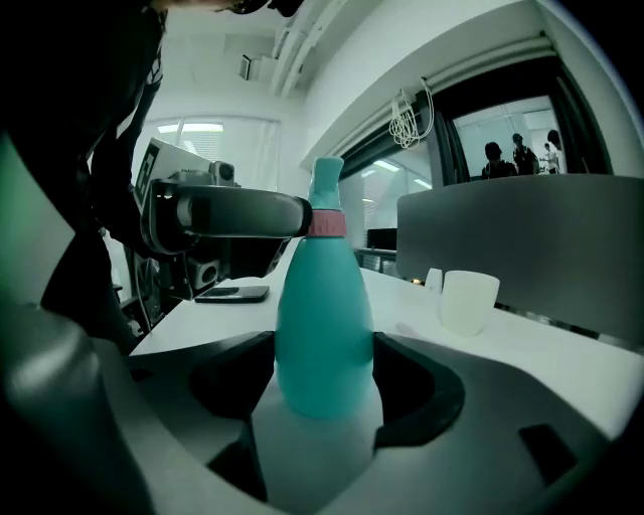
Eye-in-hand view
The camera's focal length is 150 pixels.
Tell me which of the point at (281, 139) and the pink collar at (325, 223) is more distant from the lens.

point at (281, 139)

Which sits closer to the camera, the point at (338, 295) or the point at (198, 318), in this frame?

point at (338, 295)

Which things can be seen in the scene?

A bottle, a white cup, a white table, a grey partition, a coiled white cable, gripper jaws and several people.

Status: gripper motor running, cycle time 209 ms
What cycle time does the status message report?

209 ms

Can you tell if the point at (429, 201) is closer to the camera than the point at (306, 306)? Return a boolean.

false

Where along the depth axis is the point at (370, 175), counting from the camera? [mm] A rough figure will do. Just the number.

1521

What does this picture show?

A wide-angle view from a gripper shows a teal bottle with a pink neck ring between dark jaws, in an office with a white table and people in the background.

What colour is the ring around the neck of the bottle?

Pink

